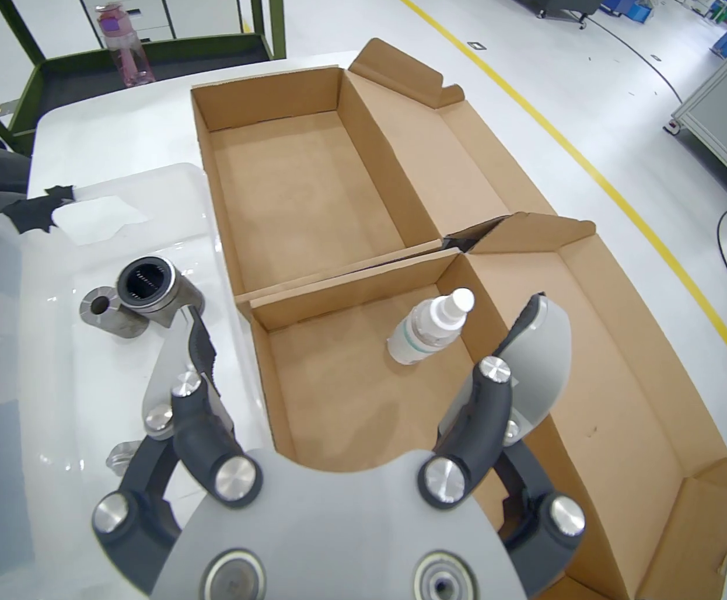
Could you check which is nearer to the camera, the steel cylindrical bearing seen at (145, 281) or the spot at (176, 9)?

The steel cylindrical bearing seen at (145, 281) is nearer.

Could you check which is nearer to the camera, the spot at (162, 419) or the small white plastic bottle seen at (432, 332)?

The spot at (162, 419) is nearer.

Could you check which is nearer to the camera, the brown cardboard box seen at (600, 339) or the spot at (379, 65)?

The brown cardboard box seen at (600, 339) is nearer.

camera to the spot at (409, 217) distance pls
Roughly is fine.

Somewhere near 33 centimetres.

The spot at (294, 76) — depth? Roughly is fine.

36 centimetres or so.

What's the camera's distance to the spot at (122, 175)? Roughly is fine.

Somewhere near 35 centimetres.

